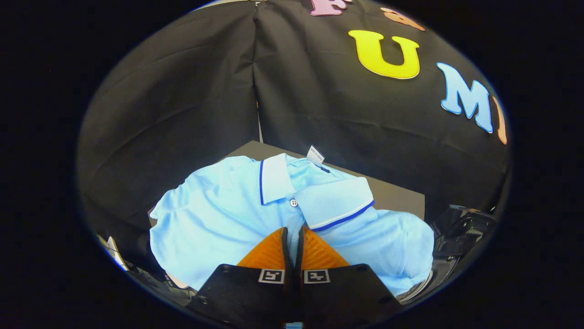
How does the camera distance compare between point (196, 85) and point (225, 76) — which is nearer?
point (196, 85)

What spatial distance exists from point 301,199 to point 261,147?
0.208 metres

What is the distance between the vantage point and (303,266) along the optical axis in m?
0.076

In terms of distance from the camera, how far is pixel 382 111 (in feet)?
1.727

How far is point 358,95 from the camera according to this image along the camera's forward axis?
52.9cm

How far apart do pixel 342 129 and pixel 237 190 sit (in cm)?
62.1

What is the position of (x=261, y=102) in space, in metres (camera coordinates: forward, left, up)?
(0.634, 0.166, 0.376)

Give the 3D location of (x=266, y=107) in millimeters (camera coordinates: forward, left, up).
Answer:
(651, 140, 352)

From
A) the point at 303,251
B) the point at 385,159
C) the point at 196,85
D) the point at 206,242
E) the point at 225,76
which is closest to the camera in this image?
the point at 303,251

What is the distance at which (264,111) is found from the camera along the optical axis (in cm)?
67.1

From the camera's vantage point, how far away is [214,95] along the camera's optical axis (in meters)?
0.484

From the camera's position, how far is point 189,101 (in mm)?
425

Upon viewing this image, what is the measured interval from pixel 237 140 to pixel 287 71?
44.3 cm

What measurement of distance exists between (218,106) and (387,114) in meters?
0.732

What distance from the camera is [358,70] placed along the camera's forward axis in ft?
1.479

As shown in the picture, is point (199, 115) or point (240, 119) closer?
point (199, 115)

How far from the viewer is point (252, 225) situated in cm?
15.6

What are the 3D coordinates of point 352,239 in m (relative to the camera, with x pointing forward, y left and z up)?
(0.121, -0.054, -0.075)

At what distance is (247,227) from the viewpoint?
152 millimetres

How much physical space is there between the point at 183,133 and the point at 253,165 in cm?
50.8

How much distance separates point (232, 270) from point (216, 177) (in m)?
0.199

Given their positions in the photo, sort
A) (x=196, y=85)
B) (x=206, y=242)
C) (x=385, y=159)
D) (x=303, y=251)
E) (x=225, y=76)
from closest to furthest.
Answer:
(x=303, y=251) → (x=206, y=242) → (x=196, y=85) → (x=225, y=76) → (x=385, y=159)

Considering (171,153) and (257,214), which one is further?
(171,153)
